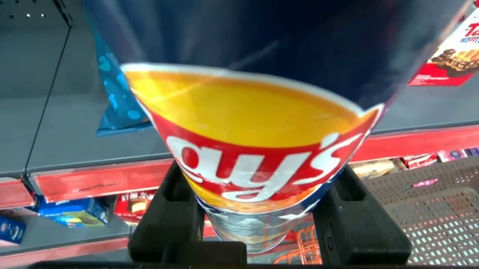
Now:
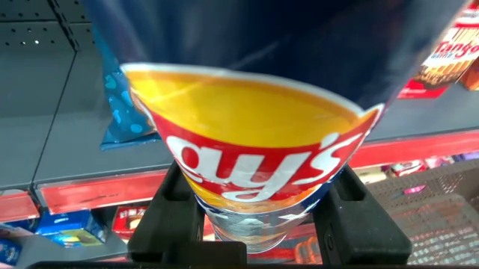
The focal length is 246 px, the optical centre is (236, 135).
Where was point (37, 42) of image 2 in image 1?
[28, 15]
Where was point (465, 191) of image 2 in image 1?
[478, 186]
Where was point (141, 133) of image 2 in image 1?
[139, 119]
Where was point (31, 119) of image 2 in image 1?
[23, 101]
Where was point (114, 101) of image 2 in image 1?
[109, 85]
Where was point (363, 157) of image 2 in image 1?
[375, 148]
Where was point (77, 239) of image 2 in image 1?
[79, 220]
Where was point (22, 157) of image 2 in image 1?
[15, 142]
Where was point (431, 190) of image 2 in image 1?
[443, 183]
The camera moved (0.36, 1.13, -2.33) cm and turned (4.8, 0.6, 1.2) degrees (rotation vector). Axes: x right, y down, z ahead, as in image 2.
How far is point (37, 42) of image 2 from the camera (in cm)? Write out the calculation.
Match in image 1: (28, 15)
Lens distortion: small
With the camera's turn undone = (28, 15) rotated by (-4.8, -0.6, -1.2) degrees = (29, 43)
Disparity in x = 29 - 37 = -8 px, too small to triangulate
Depth ≈ 42.7 cm
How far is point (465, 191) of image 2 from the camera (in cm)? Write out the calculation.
Match in image 1: (478, 186)
Lens distortion: small
With the camera's turn undone = (478, 186) rotated by (-4.8, -0.6, -1.2) degrees = (479, 202)
Disparity in x = 479 - 465 = 14 px
Pixels from centre = 479 - 236 = 243 px
Depth = (focal length * move right - pixels from centre * move ahead) / disparity = (246 * 0.36 - 243 * (-2.33)) / 14 = (88.56 - (-566.19)) / 14 = 654.75 / 14 = 46.8 cm
